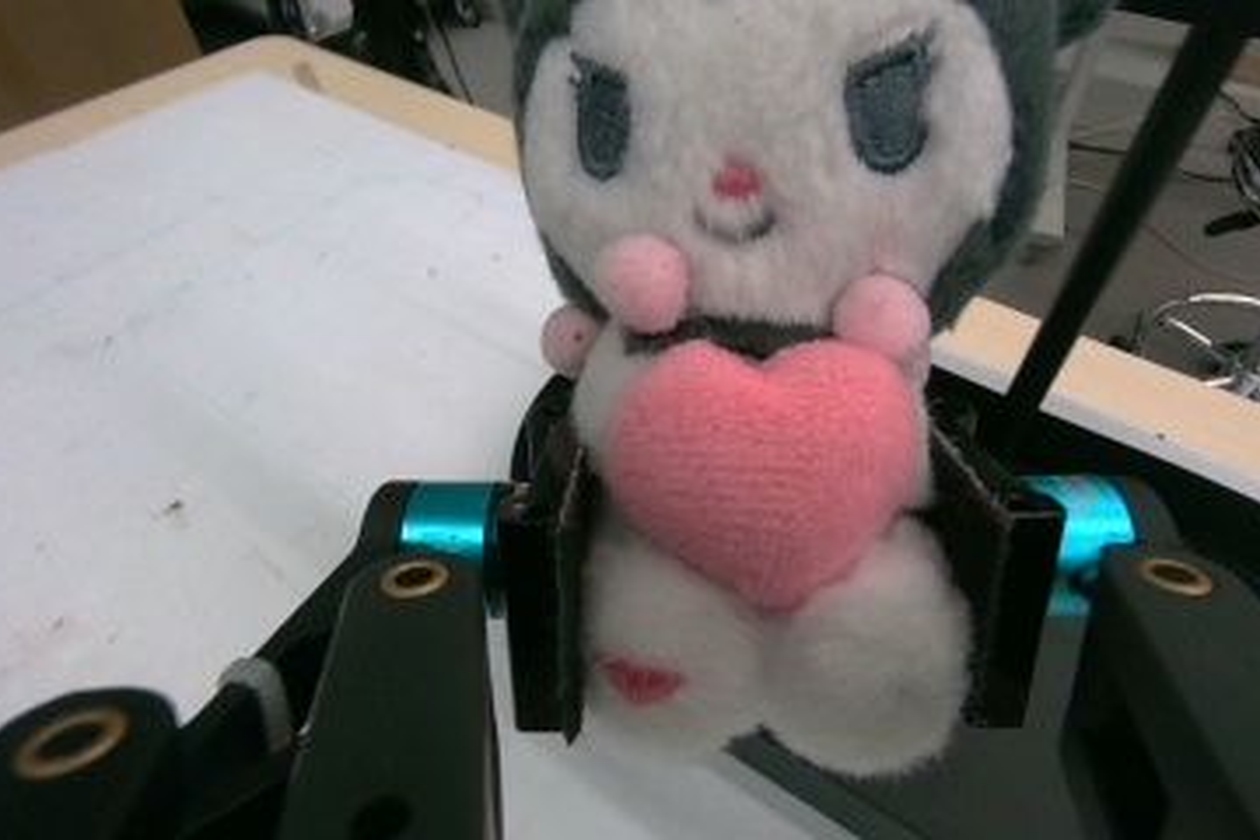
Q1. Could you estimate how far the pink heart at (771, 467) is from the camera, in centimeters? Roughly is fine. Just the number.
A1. 7

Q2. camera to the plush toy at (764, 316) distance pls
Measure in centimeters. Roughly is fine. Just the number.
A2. 8

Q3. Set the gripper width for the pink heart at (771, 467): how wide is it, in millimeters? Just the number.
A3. 28

